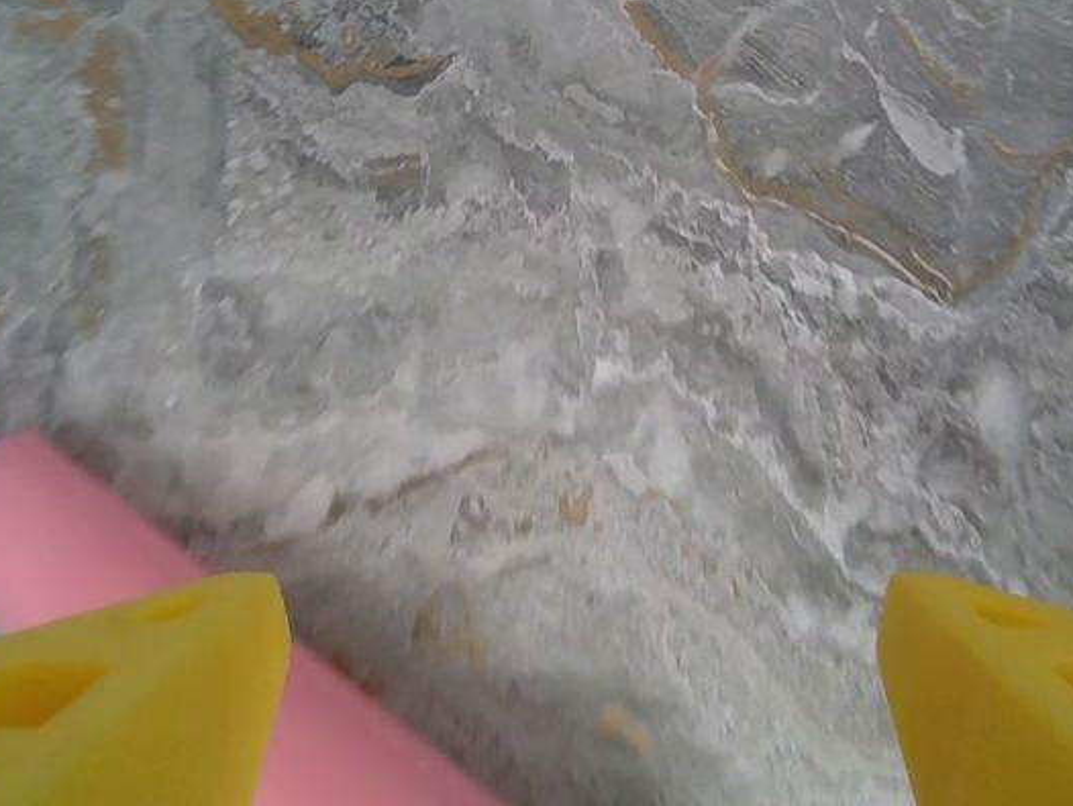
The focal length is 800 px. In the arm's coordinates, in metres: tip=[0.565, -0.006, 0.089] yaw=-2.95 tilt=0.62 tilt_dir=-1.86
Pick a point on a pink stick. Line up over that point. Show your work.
Pink stick: at (52, 541)
Spot straight below the gripper: (476, 528)
Offset right in the image ≈ -0.066 m
Offset up in the image ≈ 0.005 m
Image right, in the arm's axes = (cos(yaw), sin(yaw)) = (cos(-2.95), sin(-2.95)) = (-0.982, -0.190)
Image up, in the arm's axes = (-sin(yaw), cos(yaw)) = (0.190, -0.982)
Move = offset right × image right + offset up × image up = -0.066 × (-0.982, -0.190) + 0.005 × (0.190, -0.982) = (0.066, 0.008) m
Goal = tip + move = (0.565, -0.006) + (0.066, 0.008) = (0.631, 0.002) m
Length of the move = √(0.066² + 0.008²) = 0.066 m
Lined up before moving (within 0.02 m)? 0.066 ≥ 0.02, so no
